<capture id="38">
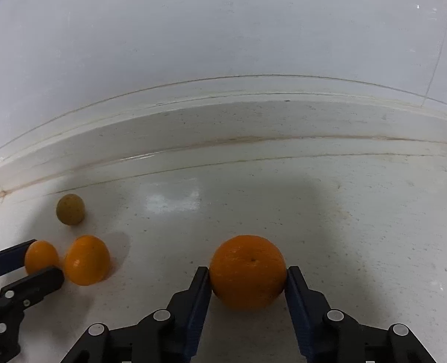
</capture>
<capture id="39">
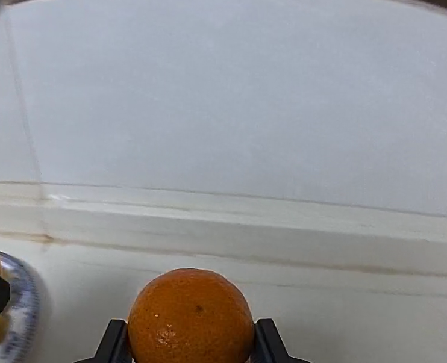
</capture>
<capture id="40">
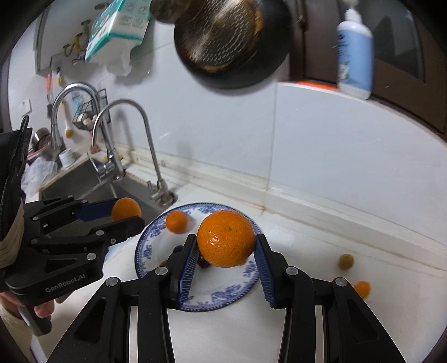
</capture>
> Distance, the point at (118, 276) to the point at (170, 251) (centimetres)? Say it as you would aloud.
Eleven centimetres
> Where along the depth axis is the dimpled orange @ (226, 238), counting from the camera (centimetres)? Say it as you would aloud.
Ten centimetres
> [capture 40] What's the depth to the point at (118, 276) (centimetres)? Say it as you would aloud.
Twenty-two centimetres
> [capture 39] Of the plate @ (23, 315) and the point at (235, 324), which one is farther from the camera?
The plate @ (23, 315)
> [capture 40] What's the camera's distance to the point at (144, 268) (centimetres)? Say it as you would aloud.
Twenty-three centimetres
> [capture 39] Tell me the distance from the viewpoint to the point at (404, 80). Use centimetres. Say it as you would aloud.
Twenty-six centimetres
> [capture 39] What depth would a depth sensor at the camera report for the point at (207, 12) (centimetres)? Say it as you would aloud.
Twenty-five centimetres
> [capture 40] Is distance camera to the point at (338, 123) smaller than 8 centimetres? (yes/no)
No
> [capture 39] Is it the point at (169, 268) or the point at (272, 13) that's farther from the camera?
The point at (169, 268)
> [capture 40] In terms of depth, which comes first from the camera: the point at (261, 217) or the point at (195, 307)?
The point at (195, 307)
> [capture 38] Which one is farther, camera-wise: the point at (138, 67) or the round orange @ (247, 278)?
The point at (138, 67)
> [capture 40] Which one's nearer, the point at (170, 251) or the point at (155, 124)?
The point at (170, 251)
